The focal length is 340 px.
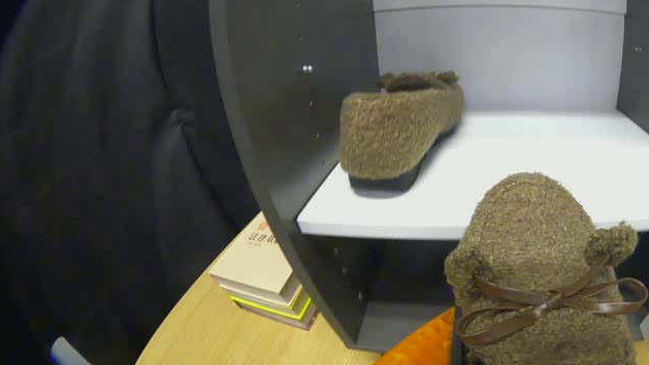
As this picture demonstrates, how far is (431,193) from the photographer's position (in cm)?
26.9

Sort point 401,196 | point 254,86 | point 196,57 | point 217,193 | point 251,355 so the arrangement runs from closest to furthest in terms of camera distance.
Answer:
point 254,86 → point 401,196 → point 251,355 → point 196,57 → point 217,193

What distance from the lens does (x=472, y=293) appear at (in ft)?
0.382

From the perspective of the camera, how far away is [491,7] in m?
0.350

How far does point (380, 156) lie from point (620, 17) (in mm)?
401

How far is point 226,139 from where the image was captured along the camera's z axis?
867 mm

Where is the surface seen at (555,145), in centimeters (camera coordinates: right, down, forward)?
(23.4, -4.4, 28.7)

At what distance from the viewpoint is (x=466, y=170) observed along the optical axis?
0.943 feet

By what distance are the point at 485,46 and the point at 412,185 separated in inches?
10.47

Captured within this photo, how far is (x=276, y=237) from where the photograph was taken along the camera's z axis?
27.2 cm

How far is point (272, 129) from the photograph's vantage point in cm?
25.0

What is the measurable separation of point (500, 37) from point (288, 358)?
629 millimetres

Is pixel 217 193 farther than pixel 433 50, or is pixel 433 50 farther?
pixel 217 193

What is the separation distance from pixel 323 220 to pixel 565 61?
15.31 inches

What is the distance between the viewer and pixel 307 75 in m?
0.288

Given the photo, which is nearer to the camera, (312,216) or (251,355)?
(312,216)

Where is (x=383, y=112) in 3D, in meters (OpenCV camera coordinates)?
(0.042, -0.059, 0.244)
